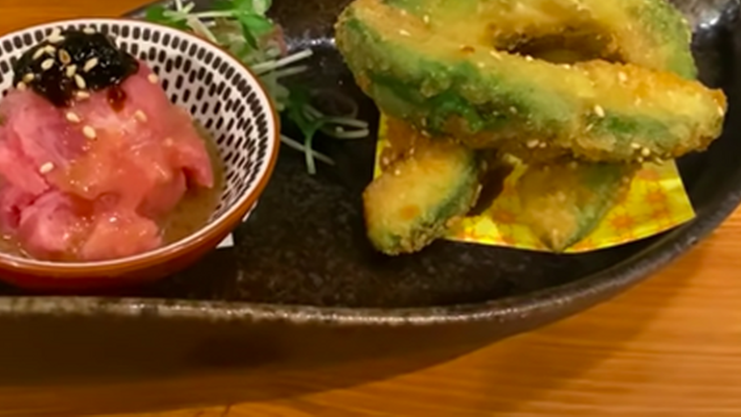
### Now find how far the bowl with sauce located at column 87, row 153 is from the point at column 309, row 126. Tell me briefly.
Somewhere around 0.088 meters.

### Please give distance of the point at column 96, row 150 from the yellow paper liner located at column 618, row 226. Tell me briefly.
About 0.149 meters apart.

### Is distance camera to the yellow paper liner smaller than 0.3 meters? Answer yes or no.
No

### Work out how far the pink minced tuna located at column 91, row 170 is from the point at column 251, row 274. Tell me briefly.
My estimate is 0.058 meters.

